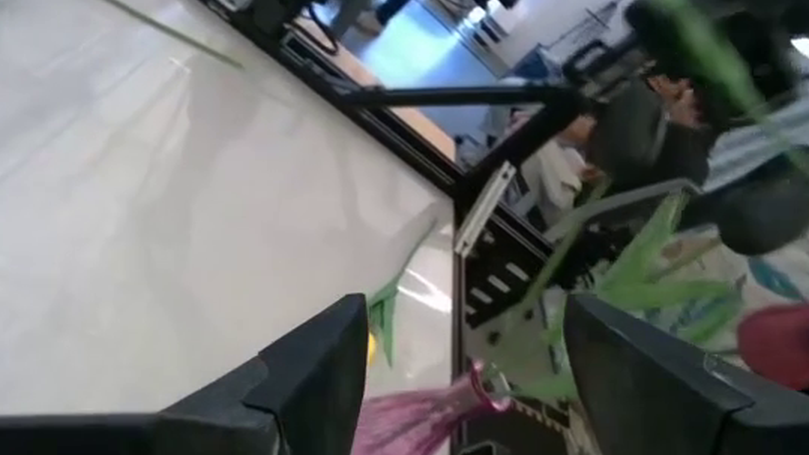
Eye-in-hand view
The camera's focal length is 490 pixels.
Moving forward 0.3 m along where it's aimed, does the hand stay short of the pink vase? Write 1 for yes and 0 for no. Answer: 0
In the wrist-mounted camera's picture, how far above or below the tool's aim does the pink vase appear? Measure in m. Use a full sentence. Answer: In the end effector's frame, the pink vase's up/down displacement from the approach line is 0.185 m down.
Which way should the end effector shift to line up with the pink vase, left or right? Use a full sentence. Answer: Compared with the jaws, the pink vase is off to the left.
